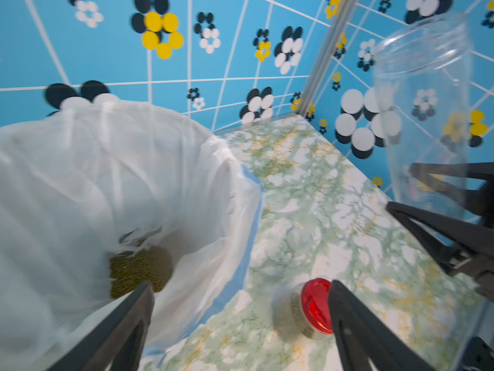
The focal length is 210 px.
sideways move needed to align with the red lid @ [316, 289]? Right 11.7 centimeters.
image from the wrist: is it up or down to get on the jar @ [302, 312] Down.
distance gripper fingertips→the white plastic bag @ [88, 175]? 27.8 centimeters.
is the jar @ [302, 312] left of the jaws
(Y/N) N.
